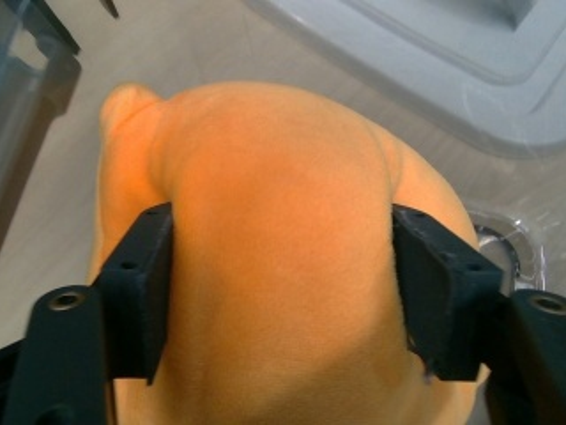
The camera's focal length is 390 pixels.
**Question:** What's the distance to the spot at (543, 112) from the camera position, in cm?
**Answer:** 23.9

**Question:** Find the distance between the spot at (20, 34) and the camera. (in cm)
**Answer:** 10.2

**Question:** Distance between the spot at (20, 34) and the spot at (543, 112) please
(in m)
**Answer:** 0.265

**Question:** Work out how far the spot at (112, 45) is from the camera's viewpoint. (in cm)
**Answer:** 24.4

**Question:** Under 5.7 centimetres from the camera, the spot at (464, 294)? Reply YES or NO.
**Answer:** NO.

